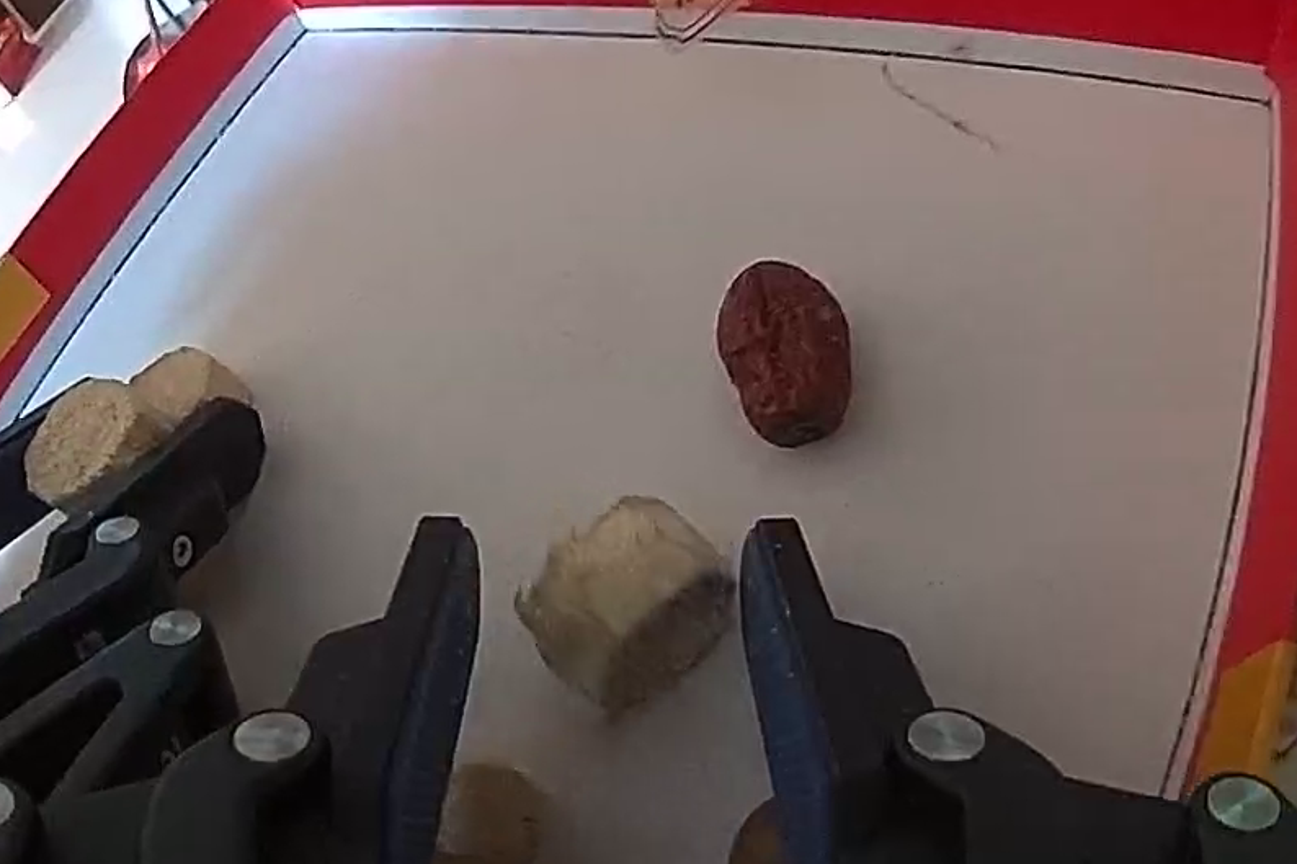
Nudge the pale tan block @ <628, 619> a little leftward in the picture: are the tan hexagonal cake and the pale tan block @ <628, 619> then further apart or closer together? closer together
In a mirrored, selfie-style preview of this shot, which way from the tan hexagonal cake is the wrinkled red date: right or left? left
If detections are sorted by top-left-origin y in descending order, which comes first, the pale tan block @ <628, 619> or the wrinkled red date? the pale tan block
